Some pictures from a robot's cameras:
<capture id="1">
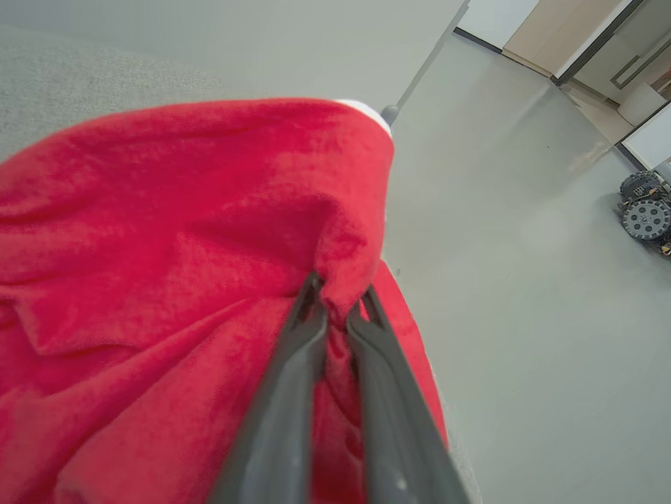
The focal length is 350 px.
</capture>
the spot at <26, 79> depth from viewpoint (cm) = 21.8
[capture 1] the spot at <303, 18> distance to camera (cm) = 56.8
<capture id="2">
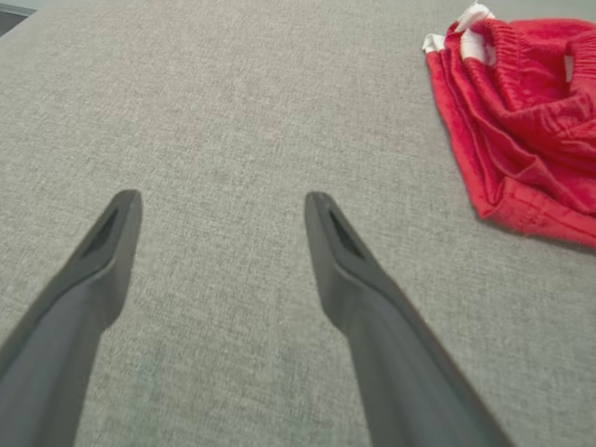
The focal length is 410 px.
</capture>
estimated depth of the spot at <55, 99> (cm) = 20.8
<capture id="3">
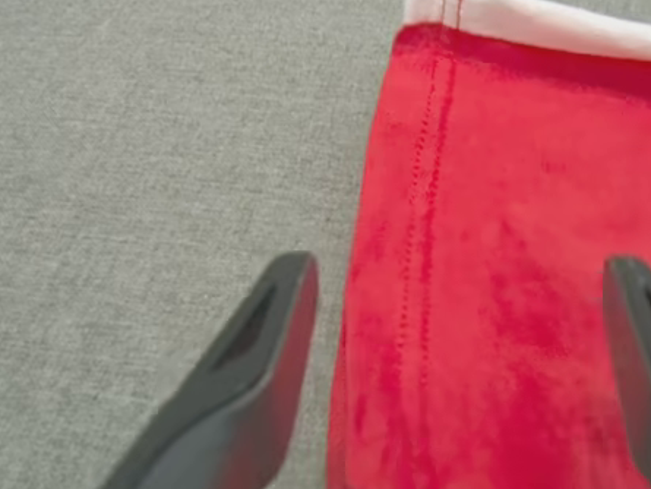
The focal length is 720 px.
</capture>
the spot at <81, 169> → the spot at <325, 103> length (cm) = 7.0
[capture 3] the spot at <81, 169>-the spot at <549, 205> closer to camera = spot at <549, 205>
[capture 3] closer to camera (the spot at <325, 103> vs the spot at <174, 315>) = spot at <174, 315>
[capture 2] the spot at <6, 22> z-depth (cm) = 80.4
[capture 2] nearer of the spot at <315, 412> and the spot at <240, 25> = spot at <315, 412>
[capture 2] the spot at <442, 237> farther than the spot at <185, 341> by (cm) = 4.2
